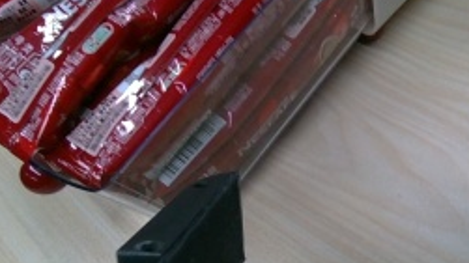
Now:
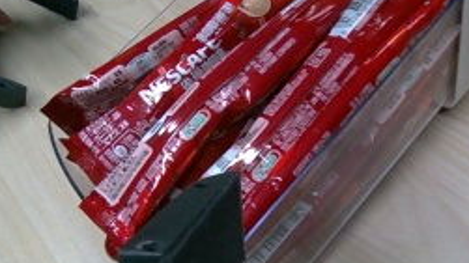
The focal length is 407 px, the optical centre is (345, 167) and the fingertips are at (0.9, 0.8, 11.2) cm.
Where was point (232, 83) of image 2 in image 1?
out of view
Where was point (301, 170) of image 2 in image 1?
[204, 74]
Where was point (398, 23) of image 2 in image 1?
out of view
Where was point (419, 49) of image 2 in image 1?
out of view
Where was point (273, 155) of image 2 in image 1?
[181, 67]
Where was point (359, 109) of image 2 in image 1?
[261, 14]
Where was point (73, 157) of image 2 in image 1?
out of view
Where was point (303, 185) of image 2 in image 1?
[210, 91]
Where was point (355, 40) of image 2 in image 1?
out of view
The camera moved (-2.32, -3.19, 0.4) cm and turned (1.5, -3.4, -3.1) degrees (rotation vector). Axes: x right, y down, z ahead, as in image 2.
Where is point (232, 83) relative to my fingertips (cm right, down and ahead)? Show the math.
Match in image 1: out of view, so can't triangulate
Depth by eye ≈ 15.7 cm
Right of the camera = (x − centre x) × depth / focal length = (232 − 345) × 15.7 / 407 = -4.4 cm
Down from the camera = (y − centre y) × depth / focal length = (83 − 167) × 15.7 / 407 = -3.2 cm
Offset = (right, down, depth) − fingertips = (-4.4, -3.2, 15.7) − (0.9, 0.8, 11.2) = (-5.3, -4.0, 4.5) cm
Would the fingertips close on that exact spot? no
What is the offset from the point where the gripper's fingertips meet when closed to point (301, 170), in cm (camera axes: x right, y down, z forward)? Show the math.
Match in image 1: (204, 74)
Lens distortion: small
With the camera's turn undone = (204, 74) rotated by (-1.5, 3.4, 3.1) degrees = (236, 80)
Parallax in y = 80 − 170 = -90 px
Pixels from centre = 80 − 167 = -87 px
Depth = (focal length × move down − pixels from centre × move ahead) / parallax = (407 × (-3.19) − (-87) × 0.4) / (-90) = (-1298.33 − (-34.8)) / (-90) = -1263.53 / (-90) = 14.0 cm
Right of the camera = (x − centre x) × depth / focal length = (301 − 345) × 14.0 / 407 = -1.5 cm
Down from the camera = (y − centre y) × depth / focal length = (170 − 167) × 14.0 / 407 = 0.1 cm
Offset = (right, down, depth) − fingertips = (-1.5, 0.1, 14.0) − (0.9, 0.8, 11.2) = (-2.4, -0.7, 2.8) cm
Would the fingertips close on that exact spot? no
